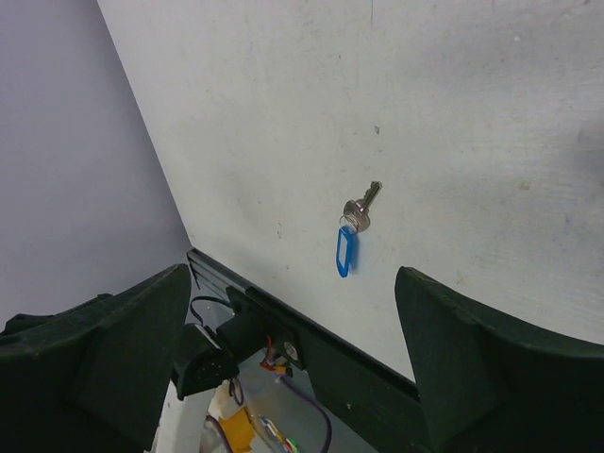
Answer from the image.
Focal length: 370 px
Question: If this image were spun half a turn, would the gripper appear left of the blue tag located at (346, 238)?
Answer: No.

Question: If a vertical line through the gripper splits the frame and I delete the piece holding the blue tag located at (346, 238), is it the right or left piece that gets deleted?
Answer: Right.

